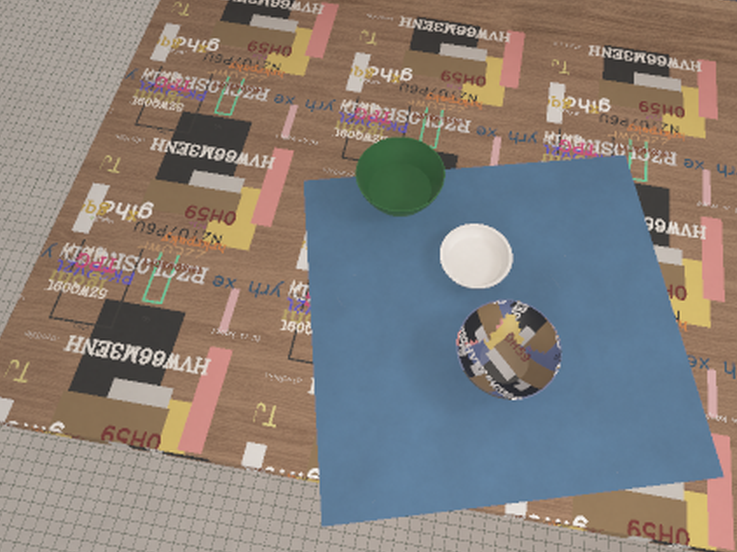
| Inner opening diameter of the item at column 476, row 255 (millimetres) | 84 |
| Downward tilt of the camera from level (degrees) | 64 |
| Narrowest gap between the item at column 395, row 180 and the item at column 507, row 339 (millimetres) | 152 |
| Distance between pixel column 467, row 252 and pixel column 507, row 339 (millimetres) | 127 |
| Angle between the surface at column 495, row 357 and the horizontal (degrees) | 0 |
